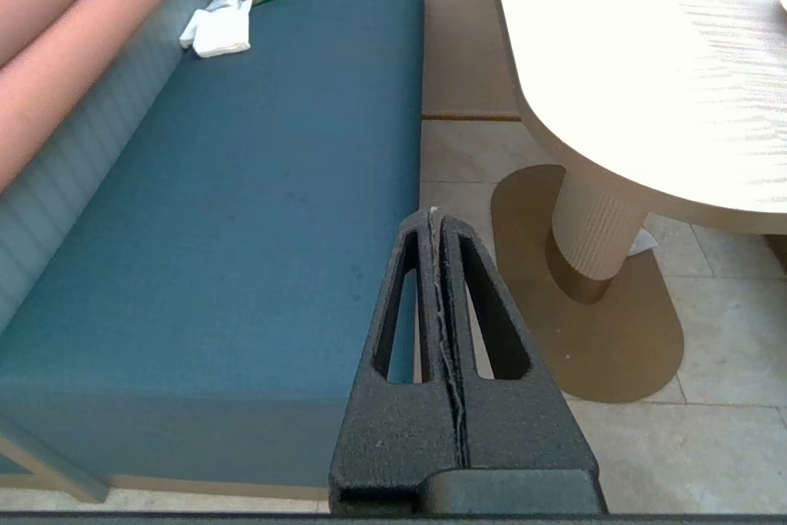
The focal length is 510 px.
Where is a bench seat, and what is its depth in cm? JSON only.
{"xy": [258, 195], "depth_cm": 73.6}
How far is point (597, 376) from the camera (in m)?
1.038
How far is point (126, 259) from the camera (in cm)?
65.7
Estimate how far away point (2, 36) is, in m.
0.540
